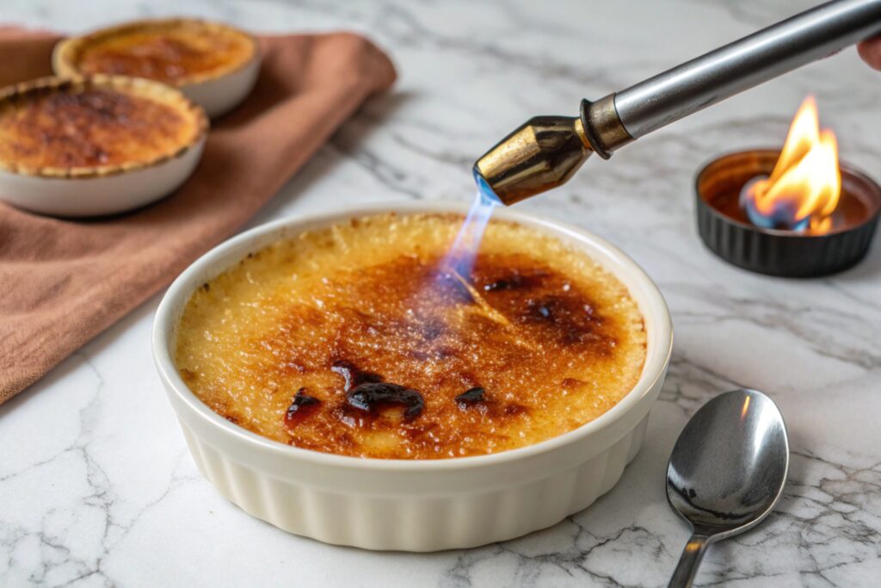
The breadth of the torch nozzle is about 1.8 centimetres.
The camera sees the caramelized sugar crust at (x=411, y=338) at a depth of 41.5 centimetres.
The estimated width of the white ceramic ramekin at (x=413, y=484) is 11.5 centimetres.
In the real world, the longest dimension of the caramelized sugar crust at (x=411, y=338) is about 13.0 centimetres.
